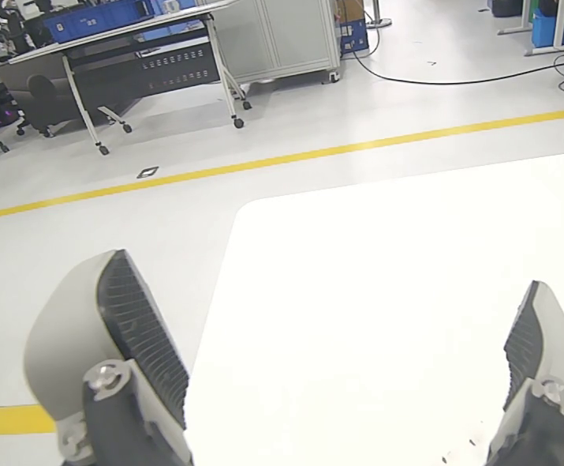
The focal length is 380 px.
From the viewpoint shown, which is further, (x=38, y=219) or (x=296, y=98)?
(x=296, y=98)

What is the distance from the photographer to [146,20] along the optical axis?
8.548 feet

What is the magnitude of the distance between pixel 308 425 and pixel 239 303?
0.16m

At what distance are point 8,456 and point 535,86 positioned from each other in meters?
3.22

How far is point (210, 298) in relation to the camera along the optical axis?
1625mm

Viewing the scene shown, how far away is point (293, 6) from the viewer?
2.92m

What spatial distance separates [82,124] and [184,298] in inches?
125.60

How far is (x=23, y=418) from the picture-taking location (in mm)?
1437

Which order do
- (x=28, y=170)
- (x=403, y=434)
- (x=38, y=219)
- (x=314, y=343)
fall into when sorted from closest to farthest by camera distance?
(x=403, y=434) < (x=314, y=343) < (x=38, y=219) < (x=28, y=170)

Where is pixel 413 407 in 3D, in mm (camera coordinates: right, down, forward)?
(100, 134, 267)

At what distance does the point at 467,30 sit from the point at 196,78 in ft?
8.38

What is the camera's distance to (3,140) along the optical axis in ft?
14.58

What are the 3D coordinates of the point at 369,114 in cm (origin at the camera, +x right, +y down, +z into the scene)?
(58.4, -78.8, 252.6)

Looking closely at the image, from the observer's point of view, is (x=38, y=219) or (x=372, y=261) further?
(x=38, y=219)

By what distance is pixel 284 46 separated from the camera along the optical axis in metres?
3.11

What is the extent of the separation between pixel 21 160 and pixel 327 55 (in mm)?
2830

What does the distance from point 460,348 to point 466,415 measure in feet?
0.19

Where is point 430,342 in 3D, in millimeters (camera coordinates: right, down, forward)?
(127, 94, 303)

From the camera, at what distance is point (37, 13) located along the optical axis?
3733 mm

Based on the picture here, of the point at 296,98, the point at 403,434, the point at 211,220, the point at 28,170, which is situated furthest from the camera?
the point at 28,170

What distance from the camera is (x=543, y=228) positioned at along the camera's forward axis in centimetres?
35.9

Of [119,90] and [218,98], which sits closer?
[119,90]

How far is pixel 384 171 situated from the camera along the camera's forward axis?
6.419ft
